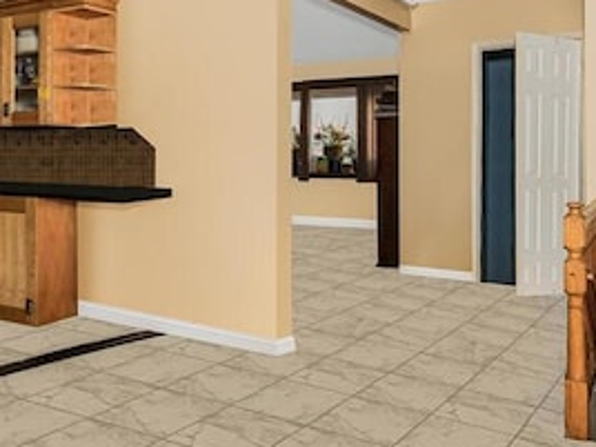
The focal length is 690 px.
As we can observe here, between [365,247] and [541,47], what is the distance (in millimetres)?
3542

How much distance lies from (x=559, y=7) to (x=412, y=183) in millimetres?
1952

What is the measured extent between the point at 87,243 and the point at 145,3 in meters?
1.72

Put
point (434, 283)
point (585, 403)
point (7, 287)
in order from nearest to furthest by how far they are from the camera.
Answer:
point (585, 403)
point (7, 287)
point (434, 283)

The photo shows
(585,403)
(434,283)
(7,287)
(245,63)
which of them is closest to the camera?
(585,403)

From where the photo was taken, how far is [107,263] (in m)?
4.72

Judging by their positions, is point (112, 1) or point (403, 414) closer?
point (403, 414)

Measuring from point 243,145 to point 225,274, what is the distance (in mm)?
793

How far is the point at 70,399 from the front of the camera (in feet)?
10.9

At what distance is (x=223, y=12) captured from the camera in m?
4.05

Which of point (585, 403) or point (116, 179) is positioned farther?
point (116, 179)

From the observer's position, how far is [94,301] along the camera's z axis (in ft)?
15.8

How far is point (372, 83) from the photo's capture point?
974cm

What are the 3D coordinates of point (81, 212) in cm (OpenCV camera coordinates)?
(-154, -9, 480)

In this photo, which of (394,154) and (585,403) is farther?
(394,154)

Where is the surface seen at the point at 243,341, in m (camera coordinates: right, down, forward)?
(-0.33, 0.68, 4.17)

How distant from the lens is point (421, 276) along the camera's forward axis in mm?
6440

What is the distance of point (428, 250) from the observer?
6447mm

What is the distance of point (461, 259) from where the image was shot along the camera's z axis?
6.29 meters

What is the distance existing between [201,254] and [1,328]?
1508 millimetres

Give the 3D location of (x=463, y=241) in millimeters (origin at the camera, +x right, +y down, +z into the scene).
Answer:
(1443, 127, 6264)

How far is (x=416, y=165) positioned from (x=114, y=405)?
157 inches

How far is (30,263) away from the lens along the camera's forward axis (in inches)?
181
